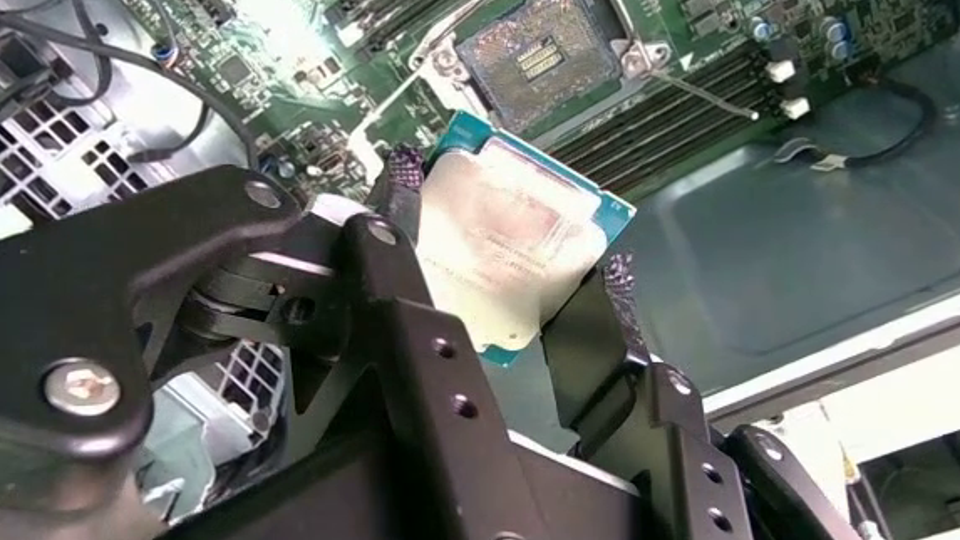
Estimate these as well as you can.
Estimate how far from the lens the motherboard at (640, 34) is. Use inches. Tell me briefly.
Approximately 11.6 in.

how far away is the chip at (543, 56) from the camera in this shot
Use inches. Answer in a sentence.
I'd estimate 11.8 in.

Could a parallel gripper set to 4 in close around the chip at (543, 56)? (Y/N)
Y

